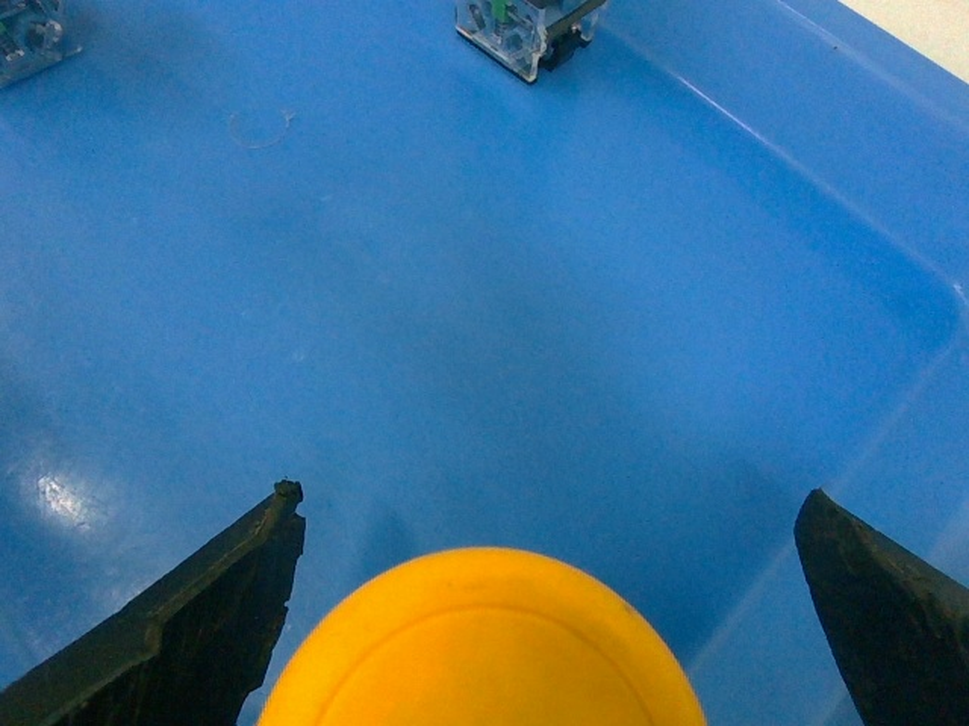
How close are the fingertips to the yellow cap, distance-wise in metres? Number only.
0.039
